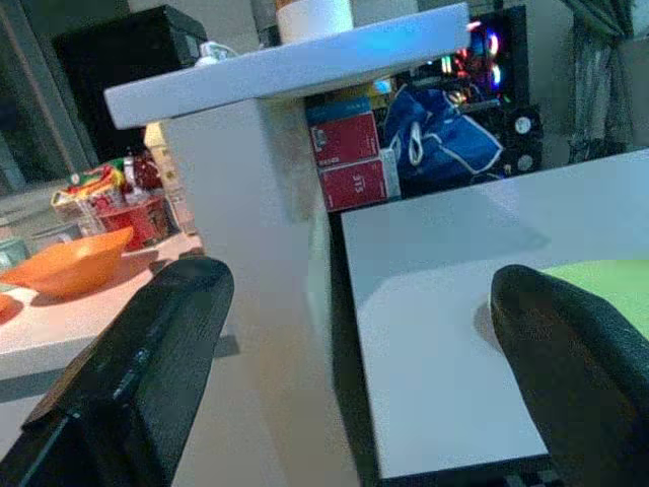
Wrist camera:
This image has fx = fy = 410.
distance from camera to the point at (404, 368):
0.413 m.
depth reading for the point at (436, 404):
0.357 m.
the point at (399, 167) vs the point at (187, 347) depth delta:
0.990 m.
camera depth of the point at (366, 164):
1.009 m.
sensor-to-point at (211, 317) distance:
0.089 m.
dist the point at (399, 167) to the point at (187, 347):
1.030 m.
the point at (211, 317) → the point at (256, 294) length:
0.334 m.
